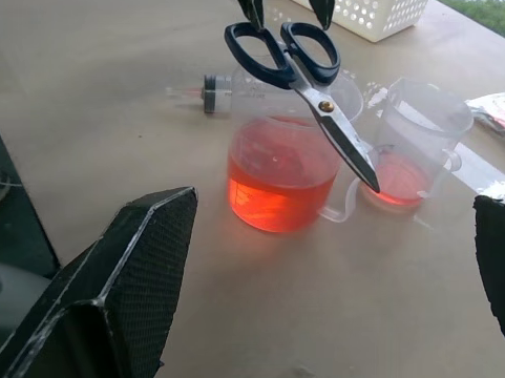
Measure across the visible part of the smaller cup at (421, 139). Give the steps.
Real size ≈ 10.7 cm
Edge pixels: (401, 211), (436, 87)
Apparent size = √((436 - 401)² + (211 - 87)²) = 129 px
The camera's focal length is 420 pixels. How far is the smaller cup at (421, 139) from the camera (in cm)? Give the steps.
Depth = focal length × real size / apparent size = 420 × 10.7 / 129 = 34.8 cm
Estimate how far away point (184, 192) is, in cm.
9.5
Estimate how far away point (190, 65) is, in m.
0.449
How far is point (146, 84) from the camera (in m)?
0.412
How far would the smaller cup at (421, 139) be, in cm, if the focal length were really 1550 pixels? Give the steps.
Depth = focal length × real size / apparent size = 1550 × 10.7 / 129 = 128.6 cm
